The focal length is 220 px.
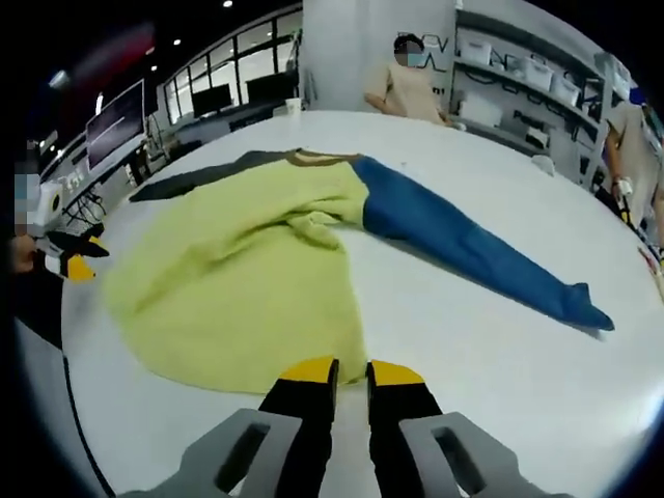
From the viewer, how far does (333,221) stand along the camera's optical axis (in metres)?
0.216

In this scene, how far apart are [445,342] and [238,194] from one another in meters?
0.307

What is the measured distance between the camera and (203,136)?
70.90 inches

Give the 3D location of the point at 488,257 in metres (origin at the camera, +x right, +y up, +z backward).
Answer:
(0.140, 0.002, -0.178)

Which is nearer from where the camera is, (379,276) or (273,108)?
(379,276)

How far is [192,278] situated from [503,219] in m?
0.374

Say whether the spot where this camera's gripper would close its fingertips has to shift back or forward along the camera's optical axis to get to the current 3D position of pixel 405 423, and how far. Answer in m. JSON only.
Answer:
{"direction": "back", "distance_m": 0.072}

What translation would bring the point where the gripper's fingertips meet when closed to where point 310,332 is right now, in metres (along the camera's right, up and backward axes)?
(-0.033, 0.006, -0.016)

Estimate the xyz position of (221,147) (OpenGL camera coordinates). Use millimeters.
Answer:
(-361, 334, -525)

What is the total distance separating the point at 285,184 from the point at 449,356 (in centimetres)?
28.2

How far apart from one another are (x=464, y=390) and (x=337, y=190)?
0.225 m

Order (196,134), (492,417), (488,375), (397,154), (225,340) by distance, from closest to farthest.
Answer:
(492,417) < (488,375) < (225,340) < (397,154) < (196,134)

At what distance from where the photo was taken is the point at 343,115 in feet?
2.359

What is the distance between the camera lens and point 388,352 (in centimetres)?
13.4

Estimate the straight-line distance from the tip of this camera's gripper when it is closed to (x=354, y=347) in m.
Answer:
0.007

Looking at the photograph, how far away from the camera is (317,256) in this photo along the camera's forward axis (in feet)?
0.620

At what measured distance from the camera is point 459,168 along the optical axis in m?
0.346

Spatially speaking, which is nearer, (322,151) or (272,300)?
(272,300)

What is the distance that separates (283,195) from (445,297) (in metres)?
0.221

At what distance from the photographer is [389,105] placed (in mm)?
1131

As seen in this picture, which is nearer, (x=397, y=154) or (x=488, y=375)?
(x=488, y=375)

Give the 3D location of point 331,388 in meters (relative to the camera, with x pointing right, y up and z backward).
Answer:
(-0.004, -0.053, -0.080)

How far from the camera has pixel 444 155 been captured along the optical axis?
39.7 cm

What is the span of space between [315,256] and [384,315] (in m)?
0.077

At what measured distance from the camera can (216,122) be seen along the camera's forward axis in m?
1.645

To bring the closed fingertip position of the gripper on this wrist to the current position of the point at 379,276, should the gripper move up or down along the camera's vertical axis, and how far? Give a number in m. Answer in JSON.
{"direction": "up", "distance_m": 0.042}

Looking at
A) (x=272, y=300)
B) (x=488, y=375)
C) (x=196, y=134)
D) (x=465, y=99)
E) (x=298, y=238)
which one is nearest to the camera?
(x=488, y=375)
